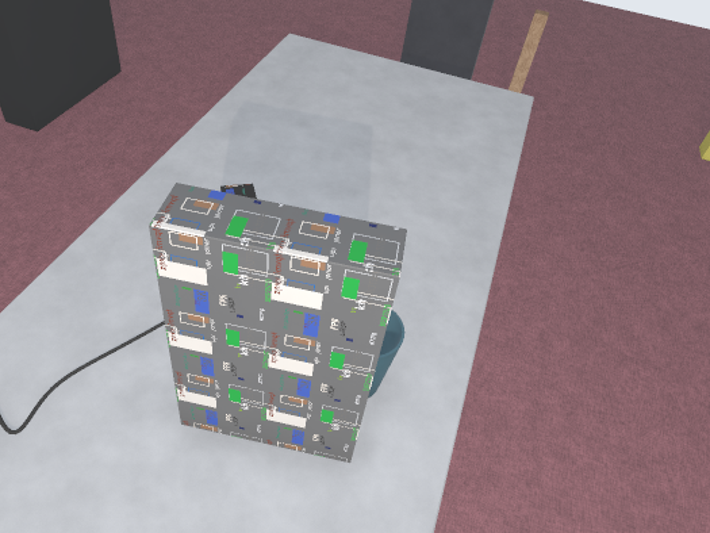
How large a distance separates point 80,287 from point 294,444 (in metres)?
0.358

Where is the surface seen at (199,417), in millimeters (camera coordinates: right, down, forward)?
(-166, 160, 616)

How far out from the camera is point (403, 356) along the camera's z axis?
2.428ft

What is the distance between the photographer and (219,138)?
1.019 meters

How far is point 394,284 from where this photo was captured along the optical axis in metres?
0.430

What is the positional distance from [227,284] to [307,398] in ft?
0.512

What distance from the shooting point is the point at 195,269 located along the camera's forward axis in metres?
0.454

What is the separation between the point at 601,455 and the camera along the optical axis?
5.490 feet

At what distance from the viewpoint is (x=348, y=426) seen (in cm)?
57.9

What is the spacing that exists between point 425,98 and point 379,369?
2.436 ft

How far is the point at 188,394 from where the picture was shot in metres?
0.587

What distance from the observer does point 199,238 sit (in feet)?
1.410

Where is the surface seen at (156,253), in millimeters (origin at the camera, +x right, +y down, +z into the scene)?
(-155, -10, 449)

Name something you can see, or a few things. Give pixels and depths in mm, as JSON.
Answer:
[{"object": "box", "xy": [273, 315], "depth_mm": 478}]

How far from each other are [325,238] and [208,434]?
1.015ft
